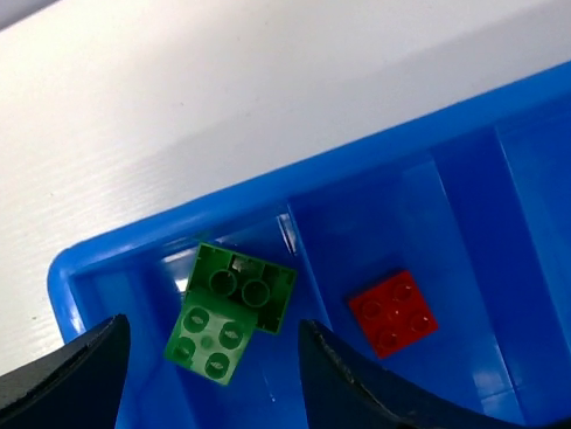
[request] In the photo, does the single red lego at pixel column 391, row 312 appear to the left of the hand?
A) No
B) Yes
[reply] A) No
[request] With 0.7 in more along my pointing direction, would I still be short of the green lego at pixel column 221, row 320?
A) Yes
B) No
[reply] A) Yes
[request] Advance the TCP 3 in along its approach direction: would it remain short of the single red lego at pixel column 391, row 312?
A) Yes
B) No
[reply] B) No
